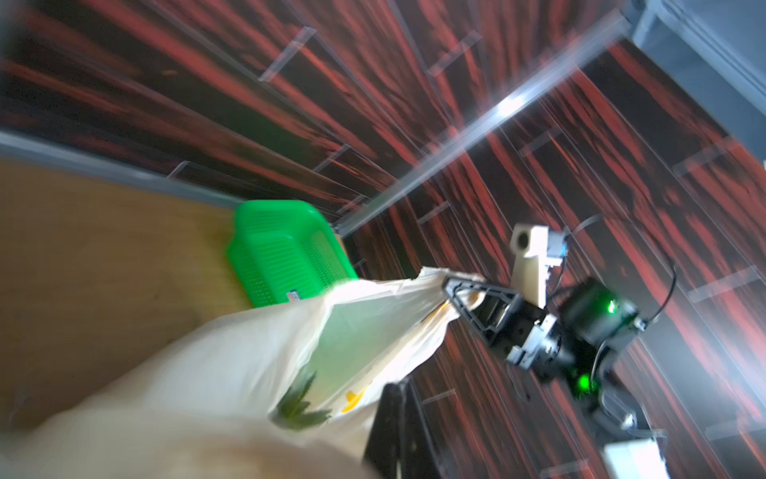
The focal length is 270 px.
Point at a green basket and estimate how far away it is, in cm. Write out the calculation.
Location: (288, 260)
Opposite edges: (236, 273), (329, 226)
Size in the image = √((329 - 236)² + (273 - 226)²) = 104 px
Physical size ≈ 24.1 cm
Depth = focal length × physical size / size in the image = 270 × 24.1 / 104 = 62.6 cm
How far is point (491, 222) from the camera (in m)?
0.741
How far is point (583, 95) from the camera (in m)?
0.682
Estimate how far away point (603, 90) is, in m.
0.666
